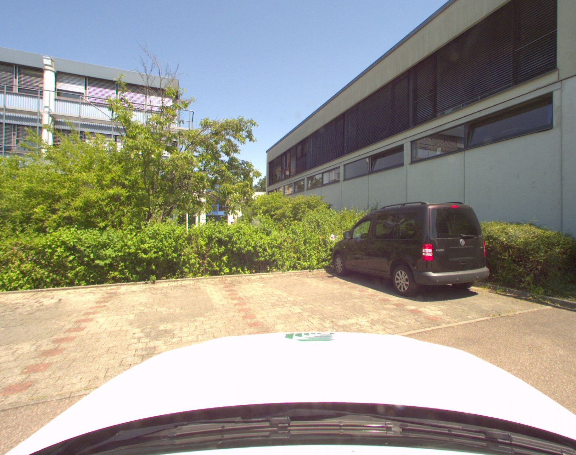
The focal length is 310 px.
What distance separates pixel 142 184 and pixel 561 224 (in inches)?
456

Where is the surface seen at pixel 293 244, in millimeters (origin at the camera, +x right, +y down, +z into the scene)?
(192, 520, 9481)

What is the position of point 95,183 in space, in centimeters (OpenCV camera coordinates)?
(-494, -113, 815)

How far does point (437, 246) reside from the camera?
17.9 feet

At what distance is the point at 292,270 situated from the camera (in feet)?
29.3

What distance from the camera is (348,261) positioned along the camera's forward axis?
807cm

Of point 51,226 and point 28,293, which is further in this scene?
point 51,226

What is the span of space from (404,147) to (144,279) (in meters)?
11.0

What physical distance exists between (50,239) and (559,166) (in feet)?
41.6

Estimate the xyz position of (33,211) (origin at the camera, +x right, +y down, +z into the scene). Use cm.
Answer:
(-637, -41, 807)

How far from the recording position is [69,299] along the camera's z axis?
250 inches

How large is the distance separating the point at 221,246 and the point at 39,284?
4162 mm

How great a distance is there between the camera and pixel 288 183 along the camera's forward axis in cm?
2769

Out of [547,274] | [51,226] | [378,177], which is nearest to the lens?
[547,274]

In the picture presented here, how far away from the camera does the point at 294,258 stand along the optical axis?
9298 millimetres

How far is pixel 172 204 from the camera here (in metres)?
8.99

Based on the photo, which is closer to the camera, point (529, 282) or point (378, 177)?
point (529, 282)

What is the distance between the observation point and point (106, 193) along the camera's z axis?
826 centimetres

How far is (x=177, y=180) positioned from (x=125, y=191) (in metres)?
2.71

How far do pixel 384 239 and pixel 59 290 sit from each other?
23.9 feet

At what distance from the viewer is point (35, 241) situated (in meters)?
7.36

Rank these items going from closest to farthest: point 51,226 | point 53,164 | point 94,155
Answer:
point 51,226 < point 94,155 < point 53,164

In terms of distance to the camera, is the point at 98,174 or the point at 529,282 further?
the point at 98,174
